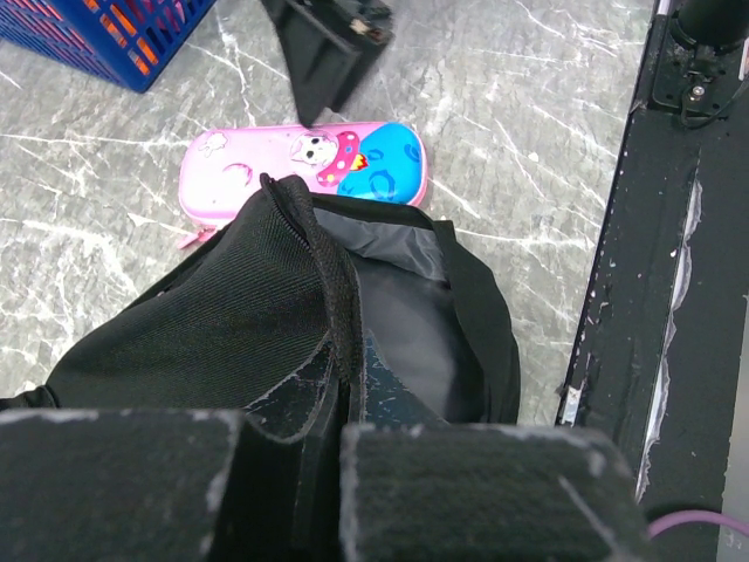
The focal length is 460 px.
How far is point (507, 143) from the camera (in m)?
0.436
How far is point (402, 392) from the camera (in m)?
0.091
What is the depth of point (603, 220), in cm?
40.2
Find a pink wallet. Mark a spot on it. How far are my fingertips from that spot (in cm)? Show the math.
Where the fingertips would meet: at (354, 338), depth ≈ 14.9 cm
Pink wallet: at (365, 160), depth ≈ 39.1 cm
Ahead = object depth - fingertip depth = 39.1 - 14.9 = 24.2 cm
Right of the fingertips ≈ 0.0 cm
Down from the fingertips ≈ -12.3 cm
Straight-line distance = √(ahead² + right² + down²) = √(24.2² + 0.0² + (-12.3)²) = 27.1 cm
